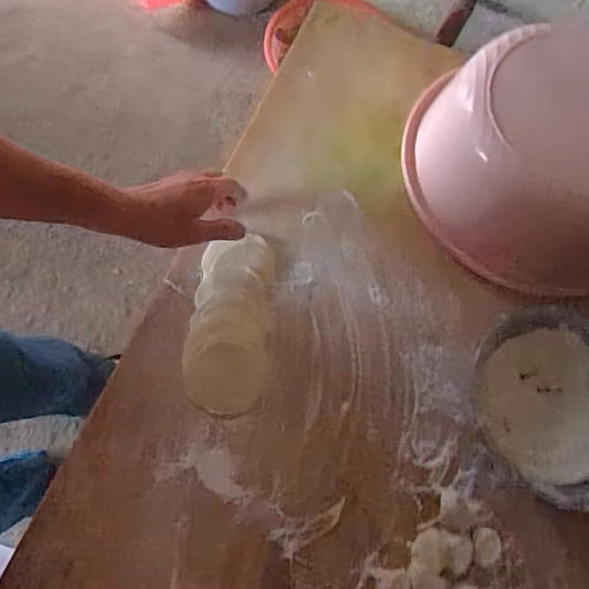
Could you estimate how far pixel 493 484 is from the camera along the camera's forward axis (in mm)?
551

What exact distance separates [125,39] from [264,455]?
1.431 meters

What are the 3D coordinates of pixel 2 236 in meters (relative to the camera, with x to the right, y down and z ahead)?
(-0.741, -0.149, 1.362)

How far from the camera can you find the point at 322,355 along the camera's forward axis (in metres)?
0.581

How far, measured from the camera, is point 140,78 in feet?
5.140

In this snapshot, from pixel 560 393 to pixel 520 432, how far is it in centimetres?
6.0

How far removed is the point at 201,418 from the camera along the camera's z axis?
55.5cm

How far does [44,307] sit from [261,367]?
980 mm

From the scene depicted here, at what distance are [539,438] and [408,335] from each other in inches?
6.35

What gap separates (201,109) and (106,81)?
30.3cm

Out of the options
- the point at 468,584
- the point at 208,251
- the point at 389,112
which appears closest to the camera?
the point at 468,584

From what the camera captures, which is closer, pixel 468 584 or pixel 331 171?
pixel 468 584

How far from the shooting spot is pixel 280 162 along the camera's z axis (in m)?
0.649

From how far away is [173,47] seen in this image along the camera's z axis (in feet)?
5.085

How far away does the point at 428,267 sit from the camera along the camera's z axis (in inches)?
24.69

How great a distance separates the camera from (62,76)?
1.559m

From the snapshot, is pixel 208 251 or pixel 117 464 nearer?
pixel 117 464

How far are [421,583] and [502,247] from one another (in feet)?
1.158

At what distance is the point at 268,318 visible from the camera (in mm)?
572

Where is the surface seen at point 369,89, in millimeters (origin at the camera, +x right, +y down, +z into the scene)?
(98, -266, 689)

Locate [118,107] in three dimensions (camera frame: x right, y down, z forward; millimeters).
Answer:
(-526, -559, 1577)

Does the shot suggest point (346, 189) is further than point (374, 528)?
Yes

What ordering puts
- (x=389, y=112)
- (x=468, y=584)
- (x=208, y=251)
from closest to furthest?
(x=468, y=584) → (x=208, y=251) → (x=389, y=112)
